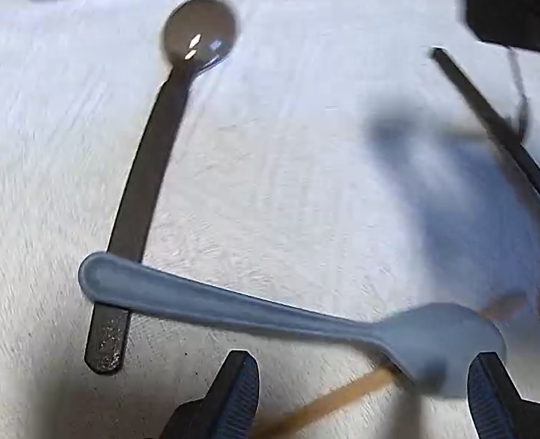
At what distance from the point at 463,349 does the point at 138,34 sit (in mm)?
178

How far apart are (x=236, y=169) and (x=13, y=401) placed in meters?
0.106

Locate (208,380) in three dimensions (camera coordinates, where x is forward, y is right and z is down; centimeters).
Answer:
(12.9, -1.9, 4.6)

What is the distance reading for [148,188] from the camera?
14.9 centimetres

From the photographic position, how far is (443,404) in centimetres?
14.0

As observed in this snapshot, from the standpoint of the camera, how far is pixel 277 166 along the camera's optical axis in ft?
0.545

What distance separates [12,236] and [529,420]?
0.495ft

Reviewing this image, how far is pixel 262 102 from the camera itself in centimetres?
17.8

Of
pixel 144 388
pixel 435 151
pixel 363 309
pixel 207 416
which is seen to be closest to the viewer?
pixel 207 416

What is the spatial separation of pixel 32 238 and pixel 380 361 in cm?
12.0

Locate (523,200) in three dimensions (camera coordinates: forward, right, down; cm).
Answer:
(19.2, 11.8, -1.0)

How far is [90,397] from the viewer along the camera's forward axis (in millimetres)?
118

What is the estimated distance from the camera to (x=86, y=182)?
146 mm

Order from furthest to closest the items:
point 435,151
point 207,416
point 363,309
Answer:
point 435,151 → point 363,309 → point 207,416

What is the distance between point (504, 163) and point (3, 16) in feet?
0.808

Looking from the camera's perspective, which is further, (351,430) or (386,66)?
(386,66)

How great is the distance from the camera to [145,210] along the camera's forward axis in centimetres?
14.6

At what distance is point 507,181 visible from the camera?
0.639ft

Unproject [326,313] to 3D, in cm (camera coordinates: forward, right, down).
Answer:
(14.6, 1.8, 3.0)

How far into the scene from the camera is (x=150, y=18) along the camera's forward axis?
0.184m

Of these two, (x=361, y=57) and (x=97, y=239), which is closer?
(x=97, y=239)

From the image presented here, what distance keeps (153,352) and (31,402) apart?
4.1 cm
